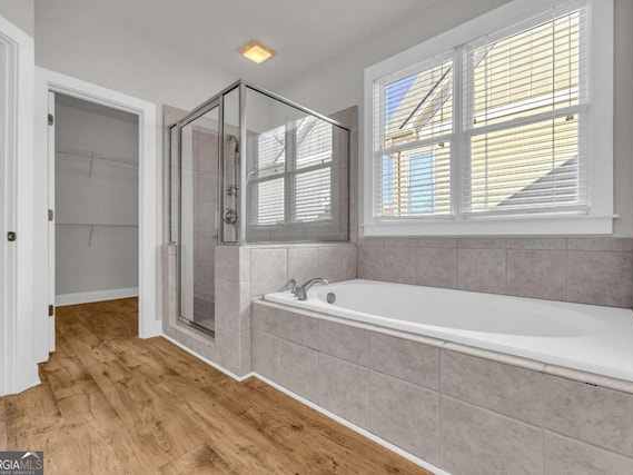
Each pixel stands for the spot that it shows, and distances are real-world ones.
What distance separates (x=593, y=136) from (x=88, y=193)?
16.8 ft

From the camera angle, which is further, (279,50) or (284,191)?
(279,50)

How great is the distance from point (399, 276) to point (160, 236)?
208cm

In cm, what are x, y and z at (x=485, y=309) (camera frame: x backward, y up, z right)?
(-175, -43, 102)

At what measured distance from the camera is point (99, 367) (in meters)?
1.99

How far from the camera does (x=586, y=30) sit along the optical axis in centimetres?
153

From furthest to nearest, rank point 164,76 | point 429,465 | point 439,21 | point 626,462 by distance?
point 164,76
point 439,21
point 429,465
point 626,462

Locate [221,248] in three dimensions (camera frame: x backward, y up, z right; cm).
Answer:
(-199, -7, -62)

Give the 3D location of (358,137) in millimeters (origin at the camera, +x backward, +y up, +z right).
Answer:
(-2603, 881, 378)

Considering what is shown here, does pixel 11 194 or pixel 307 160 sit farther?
pixel 307 160

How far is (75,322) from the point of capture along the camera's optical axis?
3.05 m

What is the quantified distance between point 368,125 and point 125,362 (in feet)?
8.35

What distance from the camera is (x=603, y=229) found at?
149 cm

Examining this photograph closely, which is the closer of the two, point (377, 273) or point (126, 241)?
point (377, 273)

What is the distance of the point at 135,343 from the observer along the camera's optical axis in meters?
2.47

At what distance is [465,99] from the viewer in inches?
78.2

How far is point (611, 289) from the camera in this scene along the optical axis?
149 cm

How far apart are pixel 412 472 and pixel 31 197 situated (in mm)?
2342

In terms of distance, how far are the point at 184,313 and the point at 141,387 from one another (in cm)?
85

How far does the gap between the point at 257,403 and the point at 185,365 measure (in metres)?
0.76

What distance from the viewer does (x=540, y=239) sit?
1.69m

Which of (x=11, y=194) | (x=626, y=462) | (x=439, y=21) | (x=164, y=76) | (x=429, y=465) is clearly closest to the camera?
(x=626, y=462)

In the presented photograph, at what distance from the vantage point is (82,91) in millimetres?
2271
